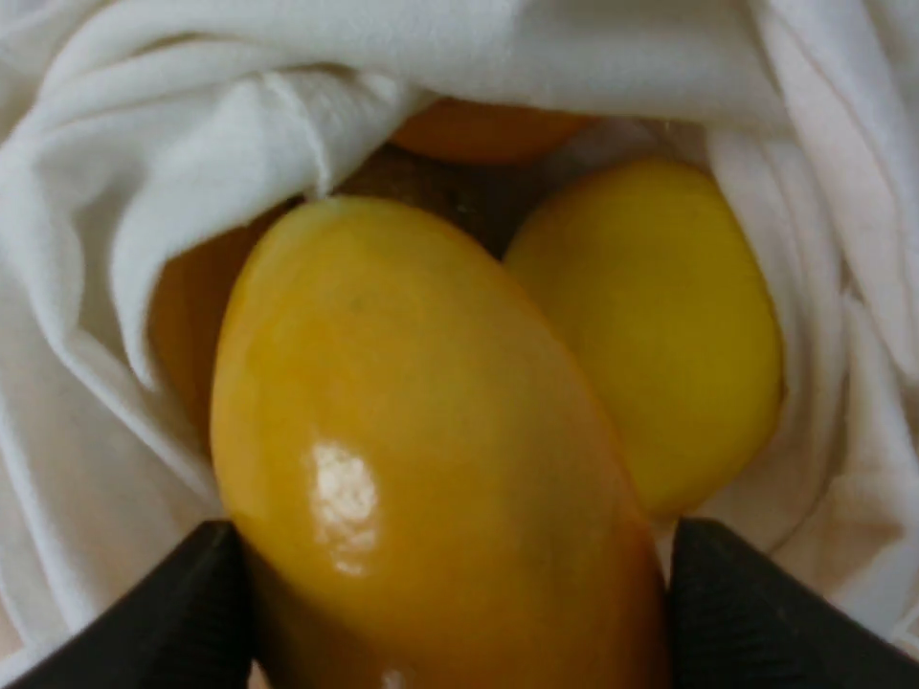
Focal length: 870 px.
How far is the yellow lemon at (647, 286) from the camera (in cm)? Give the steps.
True size ≈ 6.4 cm
Edges: (584, 179), (749, 461)
Apparent size = √((749 - 584)² + (461 - 179)²) = 327 px
Distance from the camera = focal length × true size / apparent size = 870 × 6.4 / 327 = 17.0 cm
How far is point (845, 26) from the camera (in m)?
0.14
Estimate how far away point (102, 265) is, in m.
0.15
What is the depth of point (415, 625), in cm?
9.9
